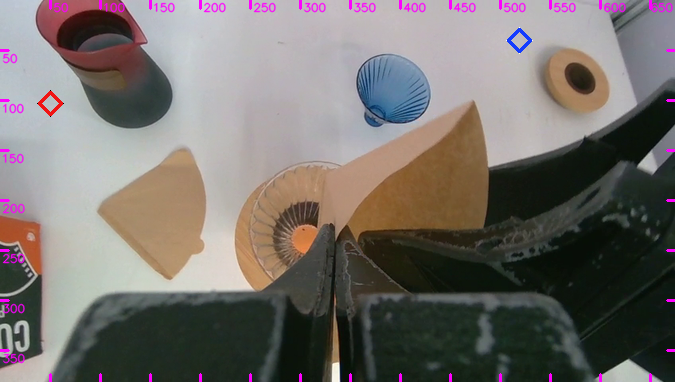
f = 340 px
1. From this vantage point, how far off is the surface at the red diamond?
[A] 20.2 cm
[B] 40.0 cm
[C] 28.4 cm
B
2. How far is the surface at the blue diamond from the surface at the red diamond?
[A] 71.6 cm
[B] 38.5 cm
A
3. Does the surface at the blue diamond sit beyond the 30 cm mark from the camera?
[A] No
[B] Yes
B
